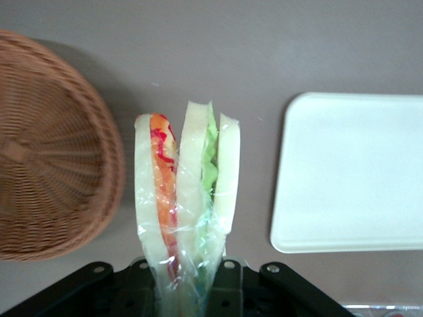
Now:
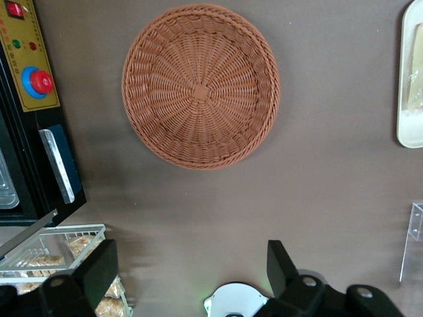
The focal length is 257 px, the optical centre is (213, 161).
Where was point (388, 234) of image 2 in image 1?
out of view
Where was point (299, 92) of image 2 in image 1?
hidden
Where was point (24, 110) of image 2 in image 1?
out of view
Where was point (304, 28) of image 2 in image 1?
[172, 95]
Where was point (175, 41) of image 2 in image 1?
out of view
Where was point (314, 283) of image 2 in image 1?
on the gripper
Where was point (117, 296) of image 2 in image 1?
out of view
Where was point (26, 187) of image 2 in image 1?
out of view
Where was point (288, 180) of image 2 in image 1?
hidden
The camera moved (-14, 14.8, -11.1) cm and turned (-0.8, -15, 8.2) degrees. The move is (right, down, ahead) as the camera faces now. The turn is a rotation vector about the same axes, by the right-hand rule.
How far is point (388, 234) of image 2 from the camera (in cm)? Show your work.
Match in image 1: out of view, so can't triangulate
Estimated depth ≈ 58.3 cm
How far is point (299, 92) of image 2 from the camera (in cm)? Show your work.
Match in image 1: hidden, so can't triangulate
Estimated depth ≈ 49.5 cm
